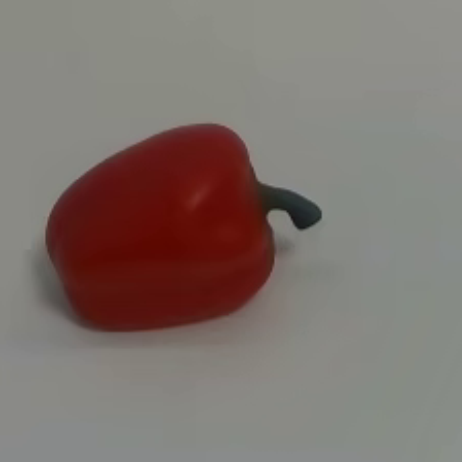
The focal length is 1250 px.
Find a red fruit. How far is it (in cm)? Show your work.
Pixel: (157, 238)
Edges: (83, 320), (247, 155)
Size in pixels = √((247 − 83)² + (320 − 155)²) = 233 px
True size ≈ 9.1 cm
Distance from the camera = focal length × true size / size in pixels = 1250 × 9.1 / 233 = 48.8 cm
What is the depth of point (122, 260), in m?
0.46
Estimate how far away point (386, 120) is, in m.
0.59
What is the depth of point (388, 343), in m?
0.50
